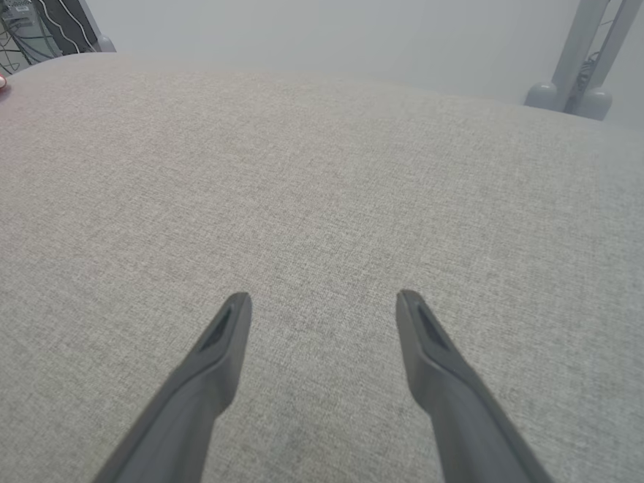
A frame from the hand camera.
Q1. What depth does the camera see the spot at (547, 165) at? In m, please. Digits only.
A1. 0.216

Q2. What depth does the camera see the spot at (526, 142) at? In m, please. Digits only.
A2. 0.235

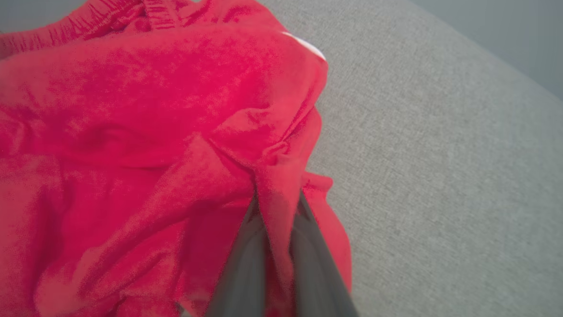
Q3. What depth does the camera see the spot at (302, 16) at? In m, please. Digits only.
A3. 0.168

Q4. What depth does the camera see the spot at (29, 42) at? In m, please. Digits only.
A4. 0.123

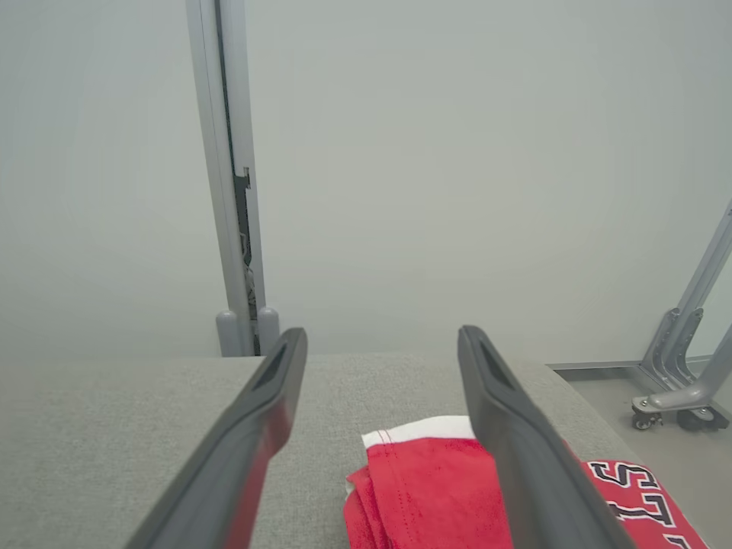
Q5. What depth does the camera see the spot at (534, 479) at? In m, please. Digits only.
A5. 0.061

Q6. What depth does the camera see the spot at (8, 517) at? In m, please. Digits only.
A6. 0.214

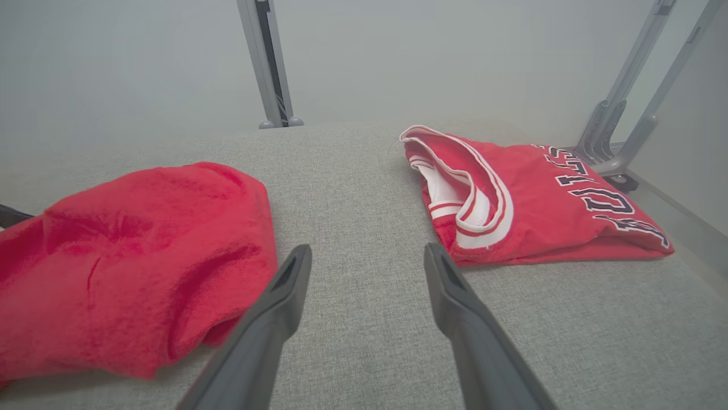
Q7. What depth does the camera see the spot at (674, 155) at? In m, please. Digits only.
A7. 0.683

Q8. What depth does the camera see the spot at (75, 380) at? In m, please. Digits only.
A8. 0.151

